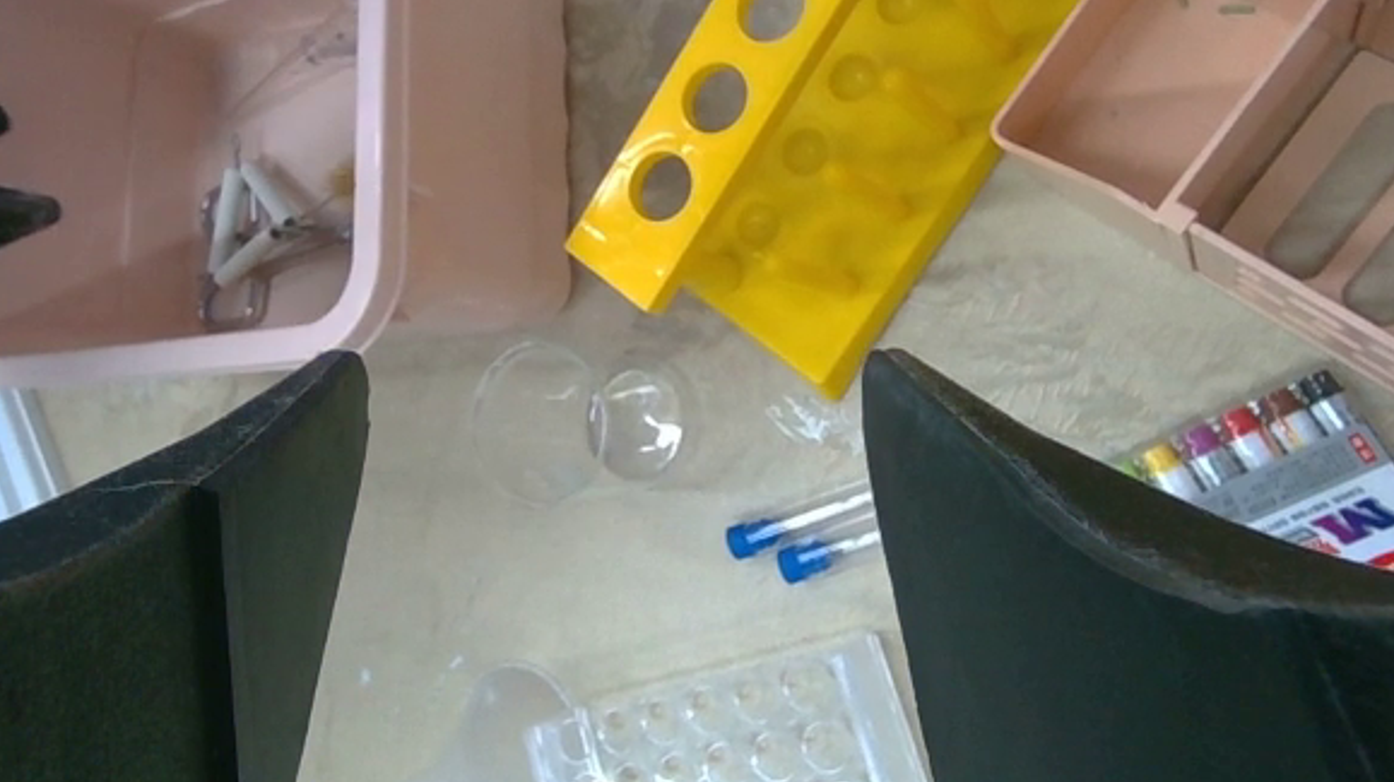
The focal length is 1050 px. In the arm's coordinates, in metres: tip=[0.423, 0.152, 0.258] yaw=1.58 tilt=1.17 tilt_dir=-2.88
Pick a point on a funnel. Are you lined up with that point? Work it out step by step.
Funnel: at (480, 773)
Going straight down, the gripper lands at: (988, 433)
Error right in the image ≈ -0.217 m
Error up in the image ≈ -0.136 m
Image right, in the arm's axes = (cos(yaw), sin(yaw)) = (cos(1.58), sin(1.58)) = (-0.009, 1.000)
Image up, in the arm's axes = (-sin(yaw), cos(yaw)) = (-1.000, -0.009)
Move = error right × image right + error up × image up = -0.217 × (-0.009, 1.000) + (-0.136) × (-1.000, -0.009) = (0.138, -0.216) m
Target = tip + move = (0.423, 0.152) + (0.138, -0.216) = (0.561, -0.064) m
Distance to move = √(0.138² + (-0.216)²) = 0.256 m
Lined up (within 0.02 m)? 0.256 ≥ 0.02, so no
